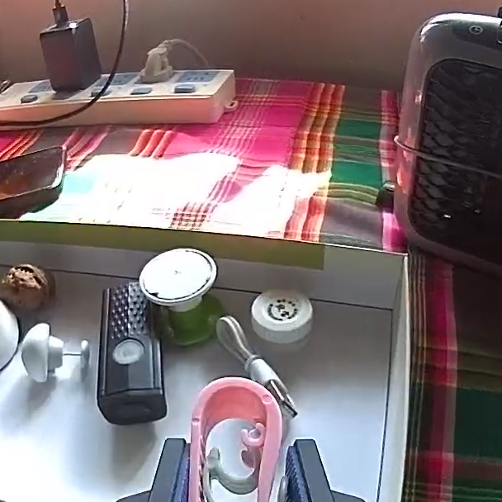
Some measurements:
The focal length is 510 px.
Q: Benchmarked against the black remote, is the power strip farther or closer from the viewer's standpoint?
1: farther
2: closer
A: 1
Q: In the image, to move the power strip to the black remote, is the direction down or up?
1: down
2: up
A: 1
Q: Is a gripper opening of 5.1 cm wide enough to fit around the black remote?
1: Yes
2: No
A: 1
